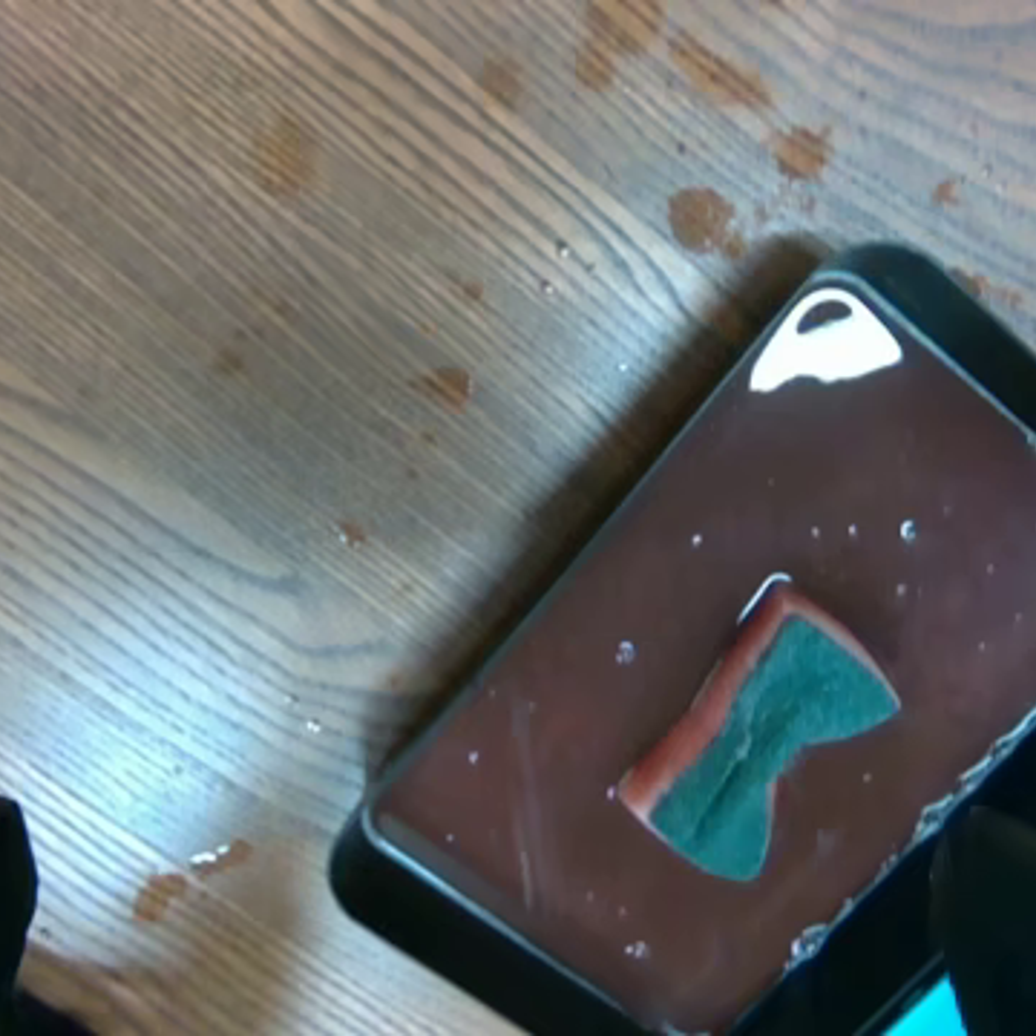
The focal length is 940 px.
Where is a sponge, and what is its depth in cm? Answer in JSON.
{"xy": [792, 694], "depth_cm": 30.7}
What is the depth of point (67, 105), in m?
0.286
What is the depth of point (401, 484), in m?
0.315
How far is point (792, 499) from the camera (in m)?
0.314
